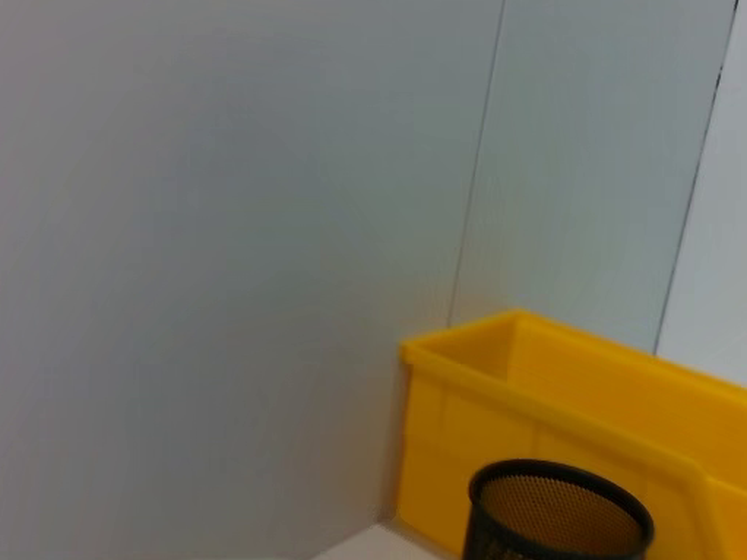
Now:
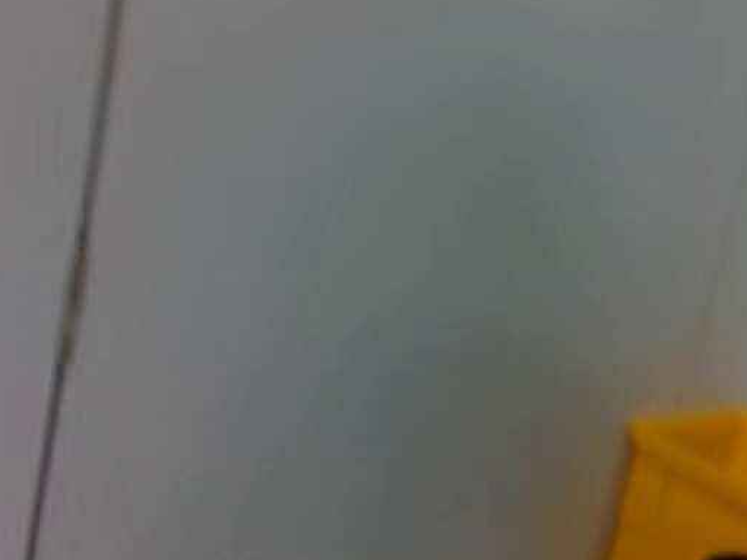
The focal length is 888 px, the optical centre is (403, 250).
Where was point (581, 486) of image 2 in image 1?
[359, 414]
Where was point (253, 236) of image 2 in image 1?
out of view
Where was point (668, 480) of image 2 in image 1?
[444, 393]
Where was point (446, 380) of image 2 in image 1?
[186, 337]
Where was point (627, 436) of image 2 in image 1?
[401, 356]
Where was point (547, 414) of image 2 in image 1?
[311, 350]
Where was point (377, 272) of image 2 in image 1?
[74, 232]
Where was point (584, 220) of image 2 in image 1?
[320, 142]
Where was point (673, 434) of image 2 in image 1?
[447, 346]
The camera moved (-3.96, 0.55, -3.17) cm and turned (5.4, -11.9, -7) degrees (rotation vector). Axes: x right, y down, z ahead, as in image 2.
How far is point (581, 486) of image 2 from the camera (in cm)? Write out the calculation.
Same point in image 1: (359, 414)
Lens distortion: small
With the camera's turn undone = (359, 414) rotated by (-5.4, 11.9, 7) degrees = (520, 509)
Shift in x = 520 - 581 = -61 px
Pixels from centre = 520 - 403 = 117 px
Depth = (focal length * move right - pixels from centre * move ahead) / shift = (888 * (-3.96) - 117 * (-3.17)) / (-61) = (-3516.48 - (-370.89)) / (-61) = -3145.59 / (-61) = 51.6 cm
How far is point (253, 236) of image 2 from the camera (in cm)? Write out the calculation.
Same point in image 1: out of view, so can't triangulate
Depth ≈ 33.5 cm
